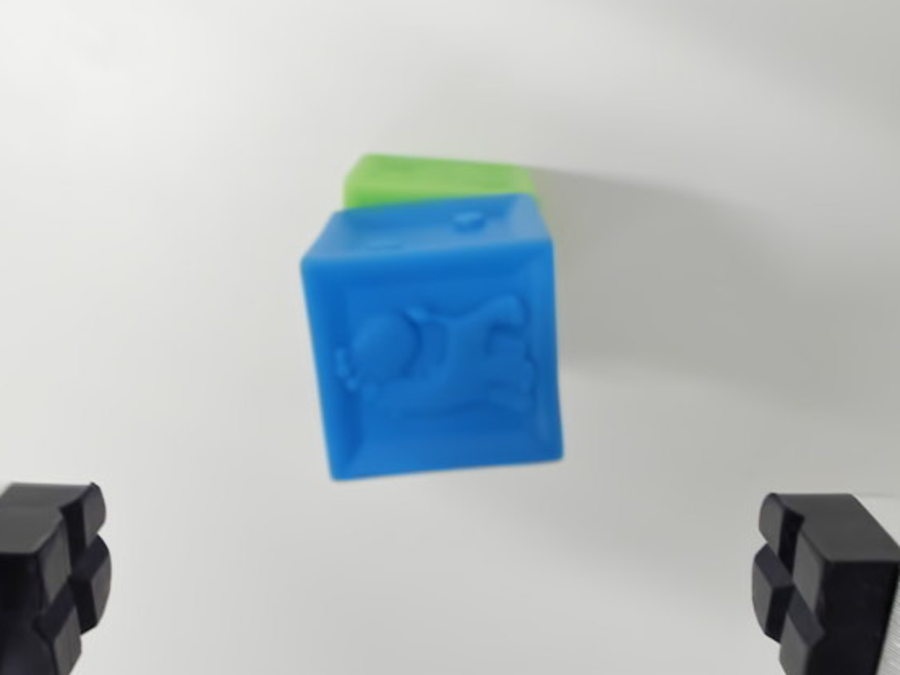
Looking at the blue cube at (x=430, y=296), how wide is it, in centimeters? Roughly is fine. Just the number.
5
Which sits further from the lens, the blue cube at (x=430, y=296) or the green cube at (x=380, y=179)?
green cube
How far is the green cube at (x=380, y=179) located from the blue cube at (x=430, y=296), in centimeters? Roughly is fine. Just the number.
6
